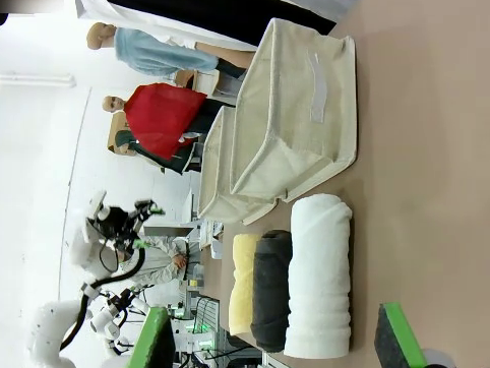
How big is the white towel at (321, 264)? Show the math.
Physical size ≈ 20.4 cm
Opposite edges: (316, 358), (325, 195)
Size in the image = √((325 − 316)² + (358 − 195)²) = 163 px
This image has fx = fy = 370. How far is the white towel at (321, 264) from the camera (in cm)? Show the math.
Depth = focal length × physical size ÷ size in the image = 370 × 20.4 ÷ 163 = 46.3 cm
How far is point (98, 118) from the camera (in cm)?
442.9
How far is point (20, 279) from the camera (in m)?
3.63
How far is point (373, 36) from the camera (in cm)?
47.7
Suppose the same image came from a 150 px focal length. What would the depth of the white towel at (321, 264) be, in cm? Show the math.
Depth = focal length × physical size ÷ size in the image = 150 × 20.4 ÷ 163 = 18.8 cm
